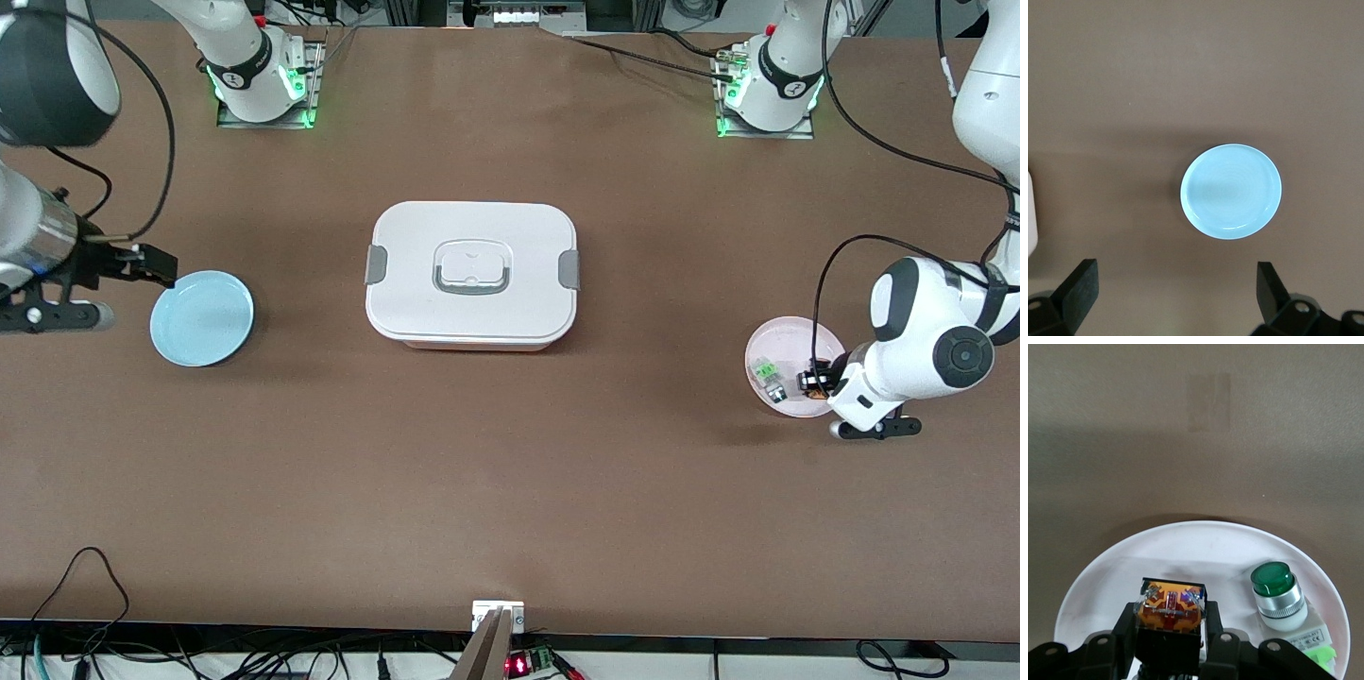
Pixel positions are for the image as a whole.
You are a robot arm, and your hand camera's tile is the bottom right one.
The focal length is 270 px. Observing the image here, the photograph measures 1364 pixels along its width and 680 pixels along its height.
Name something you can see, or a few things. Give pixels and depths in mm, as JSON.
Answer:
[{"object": "orange switch", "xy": [1170, 609], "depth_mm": 139}]

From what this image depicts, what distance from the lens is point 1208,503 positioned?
16.0 centimetres

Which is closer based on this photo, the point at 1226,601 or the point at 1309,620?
the point at 1309,620

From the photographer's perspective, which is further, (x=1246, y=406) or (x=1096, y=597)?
(x=1096, y=597)

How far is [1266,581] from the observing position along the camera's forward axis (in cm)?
15.1

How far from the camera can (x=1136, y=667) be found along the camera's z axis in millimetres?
174

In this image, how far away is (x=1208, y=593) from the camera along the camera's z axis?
172mm

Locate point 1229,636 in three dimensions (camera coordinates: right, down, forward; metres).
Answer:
(0.014, 0.054, 0.117)

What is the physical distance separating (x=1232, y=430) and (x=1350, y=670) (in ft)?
0.62

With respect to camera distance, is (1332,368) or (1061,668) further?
(1332,368)

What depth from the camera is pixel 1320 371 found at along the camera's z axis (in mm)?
143

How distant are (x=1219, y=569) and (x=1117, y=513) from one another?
2.78 inches

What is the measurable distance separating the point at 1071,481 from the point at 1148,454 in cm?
4.8

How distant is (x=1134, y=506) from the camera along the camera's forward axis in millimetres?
160

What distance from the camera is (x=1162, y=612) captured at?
139 millimetres

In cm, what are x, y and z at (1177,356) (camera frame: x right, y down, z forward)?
(-1.0, -8.0, 14.0)

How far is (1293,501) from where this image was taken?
161 millimetres

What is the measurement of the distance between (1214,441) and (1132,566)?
88 millimetres
